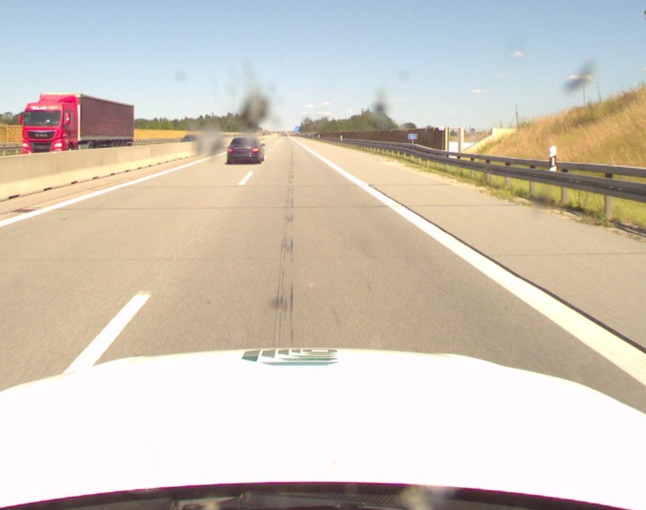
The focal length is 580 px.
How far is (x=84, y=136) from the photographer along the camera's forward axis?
117 feet

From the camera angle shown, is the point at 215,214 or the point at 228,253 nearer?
the point at 228,253

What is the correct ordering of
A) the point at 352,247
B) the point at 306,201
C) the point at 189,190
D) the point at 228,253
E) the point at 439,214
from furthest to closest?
the point at 189,190 > the point at 306,201 > the point at 439,214 > the point at 352,247 > the point at 228,253

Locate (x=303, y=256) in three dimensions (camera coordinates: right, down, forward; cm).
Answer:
(-27, -2, 733)

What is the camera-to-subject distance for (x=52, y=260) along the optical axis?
22.9 feet

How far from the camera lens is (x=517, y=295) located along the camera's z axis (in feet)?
18.7

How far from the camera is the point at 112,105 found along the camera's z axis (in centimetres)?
4095

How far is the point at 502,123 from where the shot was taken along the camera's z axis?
34.4 metres

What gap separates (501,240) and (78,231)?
631 cm

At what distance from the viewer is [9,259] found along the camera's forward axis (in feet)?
23.1

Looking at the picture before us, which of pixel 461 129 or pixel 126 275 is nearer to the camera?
pixel 126 275

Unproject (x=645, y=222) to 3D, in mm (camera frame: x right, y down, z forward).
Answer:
(5421, -615, 10419)

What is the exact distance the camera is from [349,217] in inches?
408

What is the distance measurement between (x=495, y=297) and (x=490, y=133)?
30166 mm

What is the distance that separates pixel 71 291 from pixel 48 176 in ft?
37.9

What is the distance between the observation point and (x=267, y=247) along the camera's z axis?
771 cm

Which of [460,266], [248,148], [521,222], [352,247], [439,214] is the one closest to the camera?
[460,266]

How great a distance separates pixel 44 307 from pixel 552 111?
3140 cm

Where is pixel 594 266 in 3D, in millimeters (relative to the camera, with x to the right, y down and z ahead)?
(2911, 74, 6706)

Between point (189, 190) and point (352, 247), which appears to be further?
point (189, 190)

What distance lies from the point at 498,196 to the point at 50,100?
98.4 feet

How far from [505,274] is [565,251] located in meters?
1.63

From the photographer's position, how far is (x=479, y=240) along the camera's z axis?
27.3 feet
